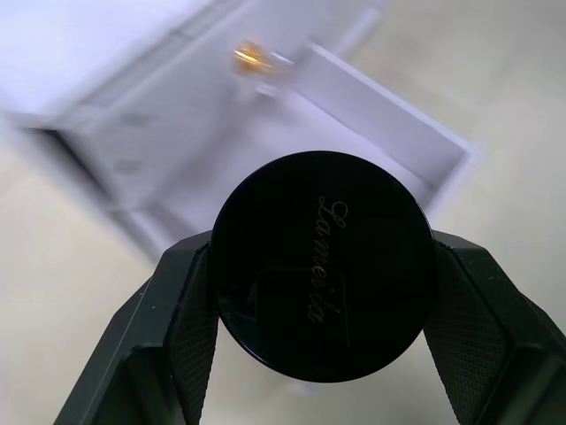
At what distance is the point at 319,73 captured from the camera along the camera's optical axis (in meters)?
0.209

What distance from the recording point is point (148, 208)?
0.146 meters

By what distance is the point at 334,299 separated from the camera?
0.250ft

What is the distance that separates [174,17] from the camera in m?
0.122

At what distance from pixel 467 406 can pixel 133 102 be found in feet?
0.391

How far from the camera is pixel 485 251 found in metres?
0.072

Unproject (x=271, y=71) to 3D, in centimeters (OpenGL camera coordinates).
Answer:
(-0.6, 6.6, -16.8)

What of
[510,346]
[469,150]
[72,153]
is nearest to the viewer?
[510,346]

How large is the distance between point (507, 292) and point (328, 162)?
43 millimetres

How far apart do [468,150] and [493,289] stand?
143 mm

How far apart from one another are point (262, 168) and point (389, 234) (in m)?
0.032

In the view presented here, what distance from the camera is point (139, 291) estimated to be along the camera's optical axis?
65 millimetres

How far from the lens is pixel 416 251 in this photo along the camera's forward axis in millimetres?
77

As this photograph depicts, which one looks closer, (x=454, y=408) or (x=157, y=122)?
(x=454, y=408)

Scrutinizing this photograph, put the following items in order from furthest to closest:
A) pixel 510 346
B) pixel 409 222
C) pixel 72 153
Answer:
pixel 72 153, pixel 409 222, pixel 510 346

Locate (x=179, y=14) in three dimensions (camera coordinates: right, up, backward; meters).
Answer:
(-0.037, 0.069, -0.123)

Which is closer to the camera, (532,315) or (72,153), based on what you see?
(532,315)

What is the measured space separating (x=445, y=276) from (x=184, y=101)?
106mm

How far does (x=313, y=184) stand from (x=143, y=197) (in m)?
0.088

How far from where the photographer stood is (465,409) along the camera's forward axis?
0.067m

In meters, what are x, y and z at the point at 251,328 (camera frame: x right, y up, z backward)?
(-0.007, -0.026, -0.075)

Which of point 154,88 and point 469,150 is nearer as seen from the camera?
point 154,88

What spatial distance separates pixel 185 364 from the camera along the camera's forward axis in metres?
0.063
